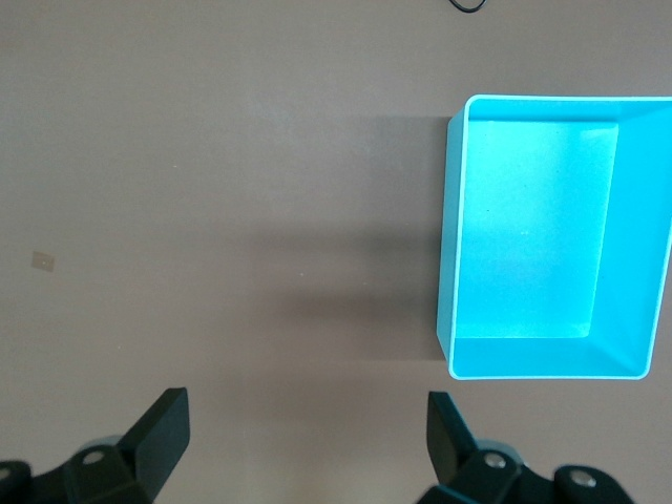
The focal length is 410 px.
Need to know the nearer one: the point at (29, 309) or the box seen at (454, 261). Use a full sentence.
Of the point at (29, 309) and the box seen at (454, 261), the shallower in depth is the box seen at (454, 261).
